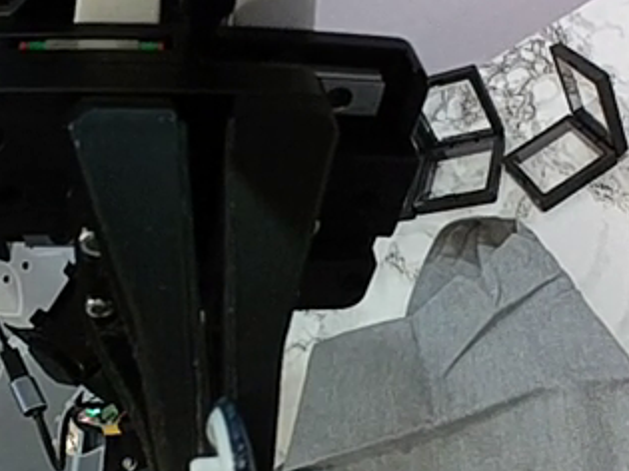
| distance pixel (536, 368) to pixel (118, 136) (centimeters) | 25.9 |
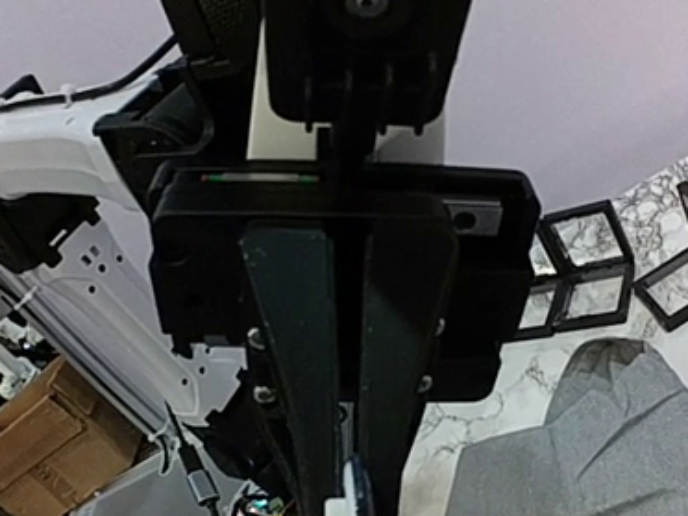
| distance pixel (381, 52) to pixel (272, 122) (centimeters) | 5.5 |
